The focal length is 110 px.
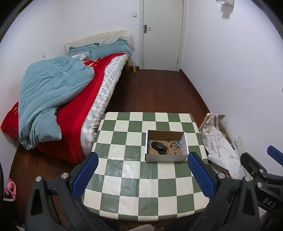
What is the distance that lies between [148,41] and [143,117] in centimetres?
199.3

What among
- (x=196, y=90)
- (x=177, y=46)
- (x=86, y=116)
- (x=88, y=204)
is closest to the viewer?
(x=88, y=204)

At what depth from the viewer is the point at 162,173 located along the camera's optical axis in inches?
16.59

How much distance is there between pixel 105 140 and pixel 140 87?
137.1 centimetres

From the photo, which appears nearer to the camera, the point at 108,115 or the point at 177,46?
the point at 108,115

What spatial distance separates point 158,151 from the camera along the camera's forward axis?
19.14 inches

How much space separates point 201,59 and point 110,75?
4.452 ft

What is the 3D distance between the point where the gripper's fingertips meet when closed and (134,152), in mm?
380

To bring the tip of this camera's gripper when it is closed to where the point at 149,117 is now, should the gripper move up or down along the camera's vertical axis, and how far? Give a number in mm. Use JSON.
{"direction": "up", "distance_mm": 55}

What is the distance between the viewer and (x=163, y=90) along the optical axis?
5.522 feet

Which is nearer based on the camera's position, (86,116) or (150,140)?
(150,140)

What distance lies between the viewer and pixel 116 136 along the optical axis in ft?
1.80

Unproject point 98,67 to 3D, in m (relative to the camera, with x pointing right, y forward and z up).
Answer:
(-0.543, 1.143, 0.645)

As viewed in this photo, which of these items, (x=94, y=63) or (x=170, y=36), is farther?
(x=170, y=36)

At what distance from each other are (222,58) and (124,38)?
1.76m

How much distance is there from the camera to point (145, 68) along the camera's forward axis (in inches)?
90.37

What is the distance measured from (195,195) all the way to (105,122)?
60.0 cm

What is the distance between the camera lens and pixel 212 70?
1.08 metres

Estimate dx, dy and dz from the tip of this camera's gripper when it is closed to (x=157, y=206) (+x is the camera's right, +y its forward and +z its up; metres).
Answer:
(0.060, 0.192, -0.296)

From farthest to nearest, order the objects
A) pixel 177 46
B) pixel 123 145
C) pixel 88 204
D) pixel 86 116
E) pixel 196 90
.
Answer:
1. pixel 177 46
2. pixel 196 90
3. pixel 86 116
4. pixel 123 145
5. pixel 88 204

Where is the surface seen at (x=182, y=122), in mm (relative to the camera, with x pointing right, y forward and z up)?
(238, 620, -13)

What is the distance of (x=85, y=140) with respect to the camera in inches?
20.96

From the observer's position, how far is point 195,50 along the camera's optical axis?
142.2cm

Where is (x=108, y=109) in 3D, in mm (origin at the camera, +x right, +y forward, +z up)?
(-439, 1359, 140)

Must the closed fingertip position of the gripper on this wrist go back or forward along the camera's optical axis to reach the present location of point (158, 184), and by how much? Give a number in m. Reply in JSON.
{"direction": "forward", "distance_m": 0.260}

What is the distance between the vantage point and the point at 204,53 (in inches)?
46.42

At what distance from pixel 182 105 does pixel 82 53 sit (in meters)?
2.15
